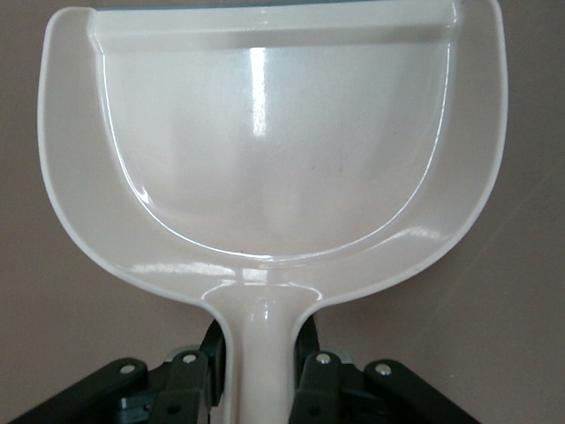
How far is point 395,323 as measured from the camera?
210mm

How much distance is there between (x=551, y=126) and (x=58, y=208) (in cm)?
26.5

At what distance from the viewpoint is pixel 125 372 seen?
0.11m

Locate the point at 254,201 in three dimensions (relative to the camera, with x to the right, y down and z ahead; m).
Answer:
(-0.018, -0.008, 0.199)

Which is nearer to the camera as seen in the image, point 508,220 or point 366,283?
point 366,283

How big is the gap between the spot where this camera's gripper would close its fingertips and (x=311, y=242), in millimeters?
61

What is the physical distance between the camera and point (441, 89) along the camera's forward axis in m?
0.19

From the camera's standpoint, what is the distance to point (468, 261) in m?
0.20

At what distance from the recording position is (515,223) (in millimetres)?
203

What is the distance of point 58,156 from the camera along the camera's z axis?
6.52 inches

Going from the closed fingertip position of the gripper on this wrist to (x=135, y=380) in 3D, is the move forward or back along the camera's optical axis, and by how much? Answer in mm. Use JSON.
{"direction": "back", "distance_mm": 58}

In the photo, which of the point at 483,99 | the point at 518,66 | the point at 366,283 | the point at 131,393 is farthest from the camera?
the point at 518,66

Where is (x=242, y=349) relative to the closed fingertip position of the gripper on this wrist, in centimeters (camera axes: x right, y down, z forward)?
(-0.7, -0.8, -2.5)

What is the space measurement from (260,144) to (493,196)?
0.14m

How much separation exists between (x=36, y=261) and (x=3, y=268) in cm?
2.3

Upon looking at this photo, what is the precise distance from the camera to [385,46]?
195mm

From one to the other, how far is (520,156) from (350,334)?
147 mm

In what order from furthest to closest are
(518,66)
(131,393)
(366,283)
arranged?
(518,66) > (366,283) > (131,393)

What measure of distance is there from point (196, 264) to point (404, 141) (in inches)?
5.29

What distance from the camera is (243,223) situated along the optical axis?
0.20 m

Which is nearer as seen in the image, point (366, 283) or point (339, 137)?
point (366, 283)

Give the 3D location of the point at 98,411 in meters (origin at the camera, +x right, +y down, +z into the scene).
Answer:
(-0.052, 0.055, 0.095)

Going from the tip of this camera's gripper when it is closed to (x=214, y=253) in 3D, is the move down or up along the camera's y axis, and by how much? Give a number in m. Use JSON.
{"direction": "up", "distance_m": 0.041}

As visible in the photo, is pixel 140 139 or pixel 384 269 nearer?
pixel 384 269

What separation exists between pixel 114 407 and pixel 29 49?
22.7 cm

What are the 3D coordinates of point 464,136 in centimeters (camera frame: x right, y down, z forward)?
(9.4, -4.1, 17.8)

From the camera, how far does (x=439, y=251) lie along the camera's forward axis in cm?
14.1
